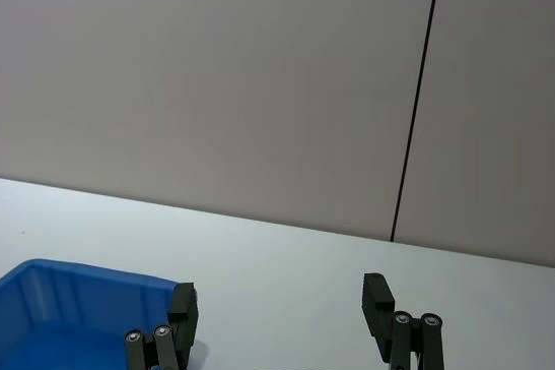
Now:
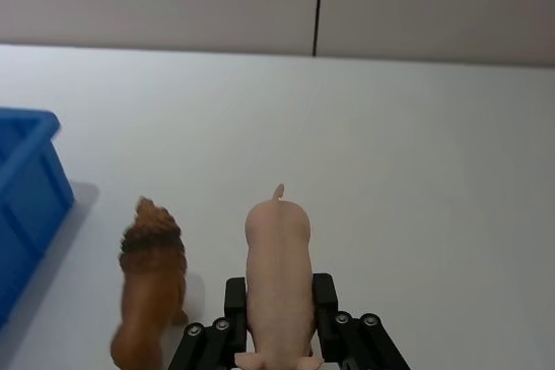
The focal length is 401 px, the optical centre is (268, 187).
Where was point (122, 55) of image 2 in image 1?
[230, 222]
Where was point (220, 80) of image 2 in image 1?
[311, 255]
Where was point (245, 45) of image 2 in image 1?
[332, 223]
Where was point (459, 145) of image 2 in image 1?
[531, 349]
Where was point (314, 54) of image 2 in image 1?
[391, 238]
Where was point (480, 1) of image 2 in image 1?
[544, 212]
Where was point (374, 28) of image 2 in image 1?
[447, 223]
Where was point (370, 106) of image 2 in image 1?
[444, 296]
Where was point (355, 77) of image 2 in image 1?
[429, 266]
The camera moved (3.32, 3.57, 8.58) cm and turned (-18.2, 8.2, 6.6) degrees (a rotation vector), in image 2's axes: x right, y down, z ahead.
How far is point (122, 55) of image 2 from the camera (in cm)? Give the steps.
In image 1: (230, 222)
Lens distortion: small
Without the rotation = (230, 222) rotated by (18.2, -8.2, -6.6) degrees = (166, 100)
Parallax in y = 100 - 55 = 45 px
Pixels from centre = 100 - 187 = -87 px
Depth = (focal length * move down - pixels from centre * move ahead) / parallax = (401 * 3.57 - (-87) * 8.58) / 45 = (1431.57 - (-746.46)) / 45 = 2178.03 / 45 = 48.4 cm
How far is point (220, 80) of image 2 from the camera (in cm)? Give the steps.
In image 1: (311, 255)
Lens distortion: small
Without the rotation = (311, 255) rotated by (18.2, -8.2, -6.6) degrees = (253, 125)
Parallax in y = 125 - 80 = 45 px
Pixels from centre = 125 - 187 = -62 px
Depth = (focal length * move down - pixels from centre * move ahead) / parallax = (401 * 3.57 - (-62) * 8.58) / 45 = (1431.57 - (-531.96)) / 45 = 1963.53 / 45 = 43.6 cm
